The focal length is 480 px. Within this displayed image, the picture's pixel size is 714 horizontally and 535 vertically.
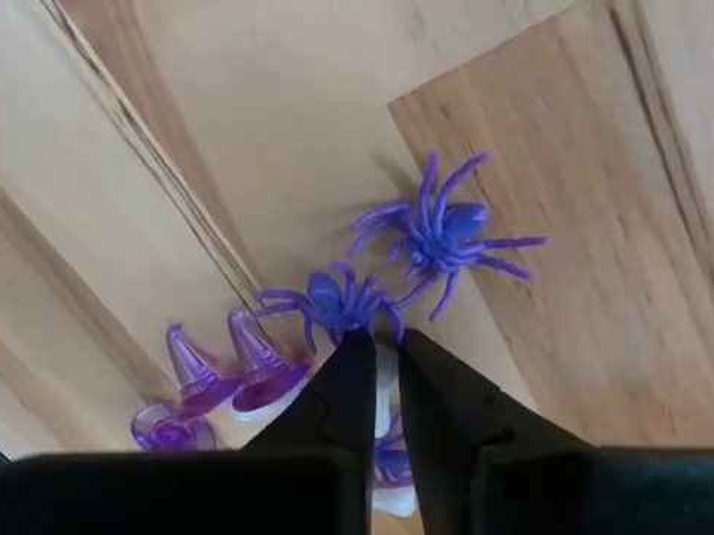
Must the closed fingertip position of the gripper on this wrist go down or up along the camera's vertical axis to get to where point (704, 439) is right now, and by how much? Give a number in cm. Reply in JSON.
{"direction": "down", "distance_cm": 2.0}

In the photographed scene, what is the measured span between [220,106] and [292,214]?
0.024 meters

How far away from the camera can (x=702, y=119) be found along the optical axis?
0.246ft

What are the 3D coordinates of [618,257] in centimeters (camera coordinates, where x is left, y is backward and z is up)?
(-4.8, -8.9, 0.2)

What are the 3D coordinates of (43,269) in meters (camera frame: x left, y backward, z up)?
(0.078, -0.117, -0.001)

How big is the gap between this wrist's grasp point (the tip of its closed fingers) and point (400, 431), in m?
0.023

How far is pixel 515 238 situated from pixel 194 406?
92mm

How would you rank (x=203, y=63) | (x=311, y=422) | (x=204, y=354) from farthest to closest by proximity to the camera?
(x=204, y=354) > (x=203, y=63) > (x=311, y=422)

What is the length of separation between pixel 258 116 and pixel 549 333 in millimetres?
73

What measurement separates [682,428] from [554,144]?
0.074m

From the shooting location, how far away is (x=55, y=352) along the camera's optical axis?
133 millimetres

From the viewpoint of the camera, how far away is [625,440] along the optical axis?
0.369 ft

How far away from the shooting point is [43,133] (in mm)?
96

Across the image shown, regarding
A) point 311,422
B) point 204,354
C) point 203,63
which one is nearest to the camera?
point 311,422

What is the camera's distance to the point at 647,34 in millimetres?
71

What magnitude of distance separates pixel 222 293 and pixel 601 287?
0.263 ft

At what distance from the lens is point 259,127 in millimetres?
88

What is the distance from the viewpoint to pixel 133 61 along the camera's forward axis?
8.6 centimetres

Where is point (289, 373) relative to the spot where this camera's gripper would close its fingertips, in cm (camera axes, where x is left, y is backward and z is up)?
(2.5, -0.7, -0.7)

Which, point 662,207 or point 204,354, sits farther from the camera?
point 204,354

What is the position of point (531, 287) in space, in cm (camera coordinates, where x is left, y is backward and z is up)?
(-3.5, -9.6, -0.4)

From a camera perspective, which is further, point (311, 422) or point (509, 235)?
point (509, 235)

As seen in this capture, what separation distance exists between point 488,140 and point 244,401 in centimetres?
8.3

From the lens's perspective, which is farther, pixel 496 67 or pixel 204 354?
pixel 204 354

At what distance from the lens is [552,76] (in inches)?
2.98

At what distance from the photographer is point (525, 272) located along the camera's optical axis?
0.310ft

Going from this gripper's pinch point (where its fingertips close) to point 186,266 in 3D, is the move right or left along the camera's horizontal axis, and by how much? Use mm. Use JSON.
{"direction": "left", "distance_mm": 47}
